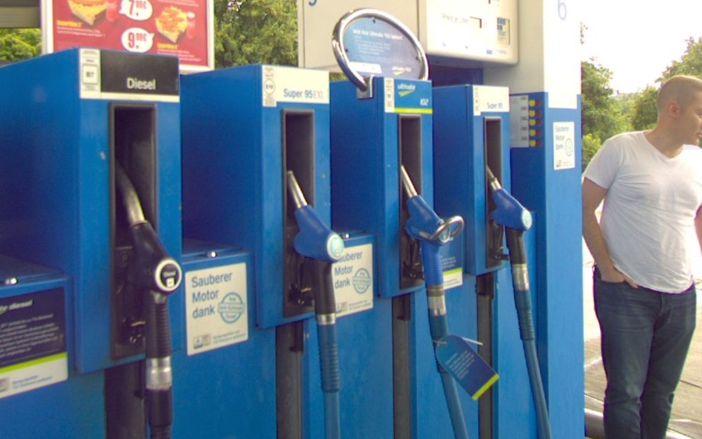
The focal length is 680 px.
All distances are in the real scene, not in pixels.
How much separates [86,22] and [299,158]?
2.58ft

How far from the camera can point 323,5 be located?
2156 millimetres

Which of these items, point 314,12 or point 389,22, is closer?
point 389,22

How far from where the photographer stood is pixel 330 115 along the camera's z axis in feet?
5.13

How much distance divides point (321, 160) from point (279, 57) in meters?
0.48

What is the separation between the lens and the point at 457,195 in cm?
2233

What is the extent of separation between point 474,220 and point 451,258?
16.0 ft

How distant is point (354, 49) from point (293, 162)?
366 mm

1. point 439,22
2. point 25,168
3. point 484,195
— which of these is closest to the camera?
point 439,22

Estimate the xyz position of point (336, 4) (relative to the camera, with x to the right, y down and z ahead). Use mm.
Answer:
(-47, -673, 2173)

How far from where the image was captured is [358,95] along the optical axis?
180cm

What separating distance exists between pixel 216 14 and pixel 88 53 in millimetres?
483

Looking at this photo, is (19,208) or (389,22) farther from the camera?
(19,208)

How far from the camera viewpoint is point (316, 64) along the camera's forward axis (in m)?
1.59

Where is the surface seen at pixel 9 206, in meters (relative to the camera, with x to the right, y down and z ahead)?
(-1.19, -0.04, 2.26)

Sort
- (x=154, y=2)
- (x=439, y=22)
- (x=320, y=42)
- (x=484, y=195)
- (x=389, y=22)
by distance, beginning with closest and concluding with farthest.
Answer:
1. (x=154, y=2)
2. (x=320, y=42)
3. (x=439, y=22)
4. (x=389, y=22)
5. (x=484, y=195)

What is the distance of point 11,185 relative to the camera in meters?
2.12

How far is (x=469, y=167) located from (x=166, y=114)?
31143 millimetres

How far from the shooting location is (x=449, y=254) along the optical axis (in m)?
10.0

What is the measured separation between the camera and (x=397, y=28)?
190 centimetres

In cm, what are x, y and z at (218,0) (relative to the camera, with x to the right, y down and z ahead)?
(-33, -53, 164)

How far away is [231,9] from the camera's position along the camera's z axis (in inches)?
61.5
